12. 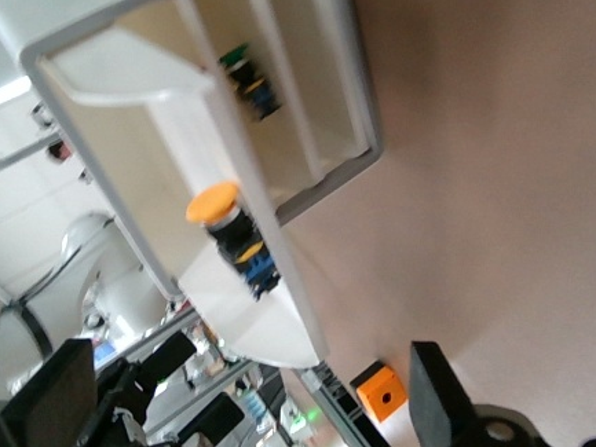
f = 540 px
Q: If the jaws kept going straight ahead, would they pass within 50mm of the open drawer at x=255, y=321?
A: nope
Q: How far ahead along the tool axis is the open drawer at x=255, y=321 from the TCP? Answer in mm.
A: Something like 349mm.
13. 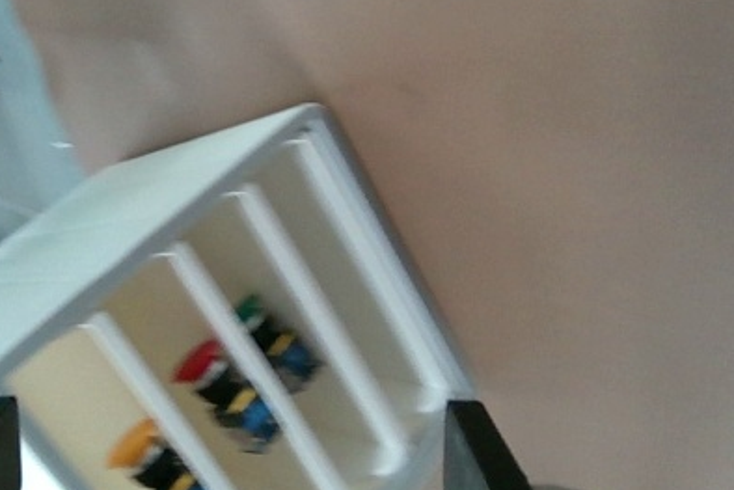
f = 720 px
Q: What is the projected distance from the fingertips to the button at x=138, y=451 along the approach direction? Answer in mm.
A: 273mm from the fingertips.
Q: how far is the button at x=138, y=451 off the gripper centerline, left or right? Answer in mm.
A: That's 77mm to the left.
